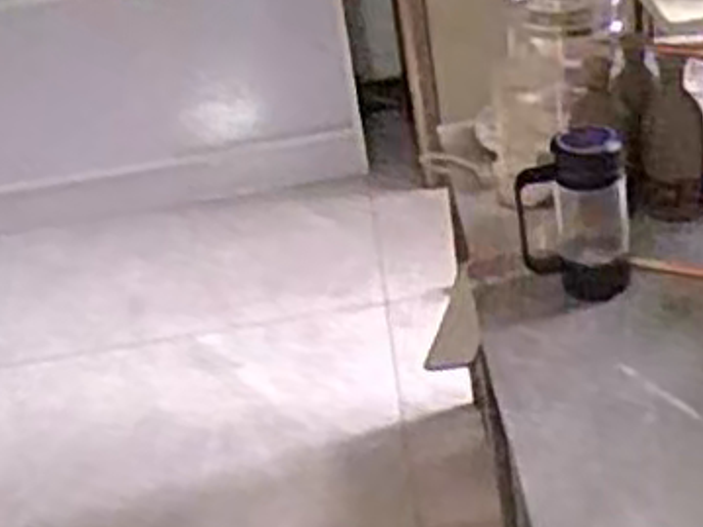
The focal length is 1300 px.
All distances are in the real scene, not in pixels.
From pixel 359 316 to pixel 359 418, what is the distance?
0.262 metres

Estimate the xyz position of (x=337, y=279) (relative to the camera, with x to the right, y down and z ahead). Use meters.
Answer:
(-0.024, 0.028, 2.374)

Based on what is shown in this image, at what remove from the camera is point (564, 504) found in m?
1.148

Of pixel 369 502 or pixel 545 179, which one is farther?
pixel 369 502

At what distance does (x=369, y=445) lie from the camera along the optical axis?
6.631ft

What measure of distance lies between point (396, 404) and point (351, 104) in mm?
799

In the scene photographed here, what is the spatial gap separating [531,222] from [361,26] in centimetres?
153.2

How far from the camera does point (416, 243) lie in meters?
2.447

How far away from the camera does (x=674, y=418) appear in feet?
3.994

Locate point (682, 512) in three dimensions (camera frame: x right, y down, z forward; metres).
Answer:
(0.288, 0.216, 1.115)

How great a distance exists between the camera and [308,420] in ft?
6.737

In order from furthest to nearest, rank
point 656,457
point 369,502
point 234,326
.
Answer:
point 234,326, point 369,502, point 656,457

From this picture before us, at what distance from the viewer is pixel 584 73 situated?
4.992 ft

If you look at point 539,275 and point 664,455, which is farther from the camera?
point 539,275

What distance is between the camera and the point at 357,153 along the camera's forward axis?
2.672 metres

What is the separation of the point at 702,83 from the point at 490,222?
353 millimetres

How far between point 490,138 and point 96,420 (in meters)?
0.819

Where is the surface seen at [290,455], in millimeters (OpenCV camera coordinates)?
(-93, 296, 2014)

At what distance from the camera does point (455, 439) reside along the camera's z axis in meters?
2.042

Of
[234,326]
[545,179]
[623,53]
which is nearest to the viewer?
[545,179]

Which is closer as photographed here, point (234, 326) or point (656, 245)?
point (656, 245)

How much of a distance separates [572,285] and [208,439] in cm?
82.6

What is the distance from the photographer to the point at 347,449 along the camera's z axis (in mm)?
2021
